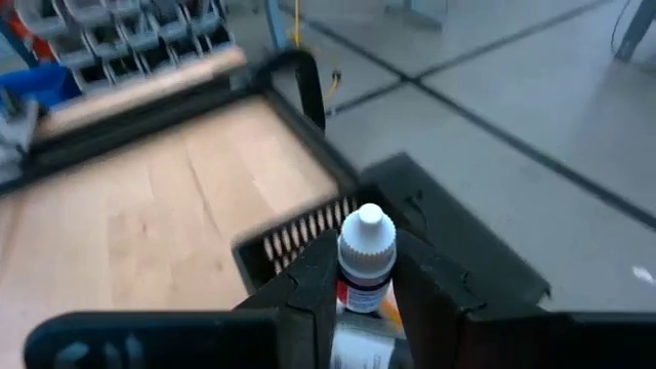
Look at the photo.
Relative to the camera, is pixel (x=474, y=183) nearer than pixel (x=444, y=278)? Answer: no
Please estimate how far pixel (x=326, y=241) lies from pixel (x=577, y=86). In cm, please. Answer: 221 centimetres
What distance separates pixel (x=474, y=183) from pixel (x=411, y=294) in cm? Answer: 141 centimetres
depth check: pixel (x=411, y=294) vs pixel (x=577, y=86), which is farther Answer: pixel (x=577, y=86)
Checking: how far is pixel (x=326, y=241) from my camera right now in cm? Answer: 9 centimetres
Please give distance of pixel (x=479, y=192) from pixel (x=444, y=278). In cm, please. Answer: 139 centimetres
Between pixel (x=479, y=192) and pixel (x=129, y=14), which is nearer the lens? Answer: pixel (x=479, y=192)
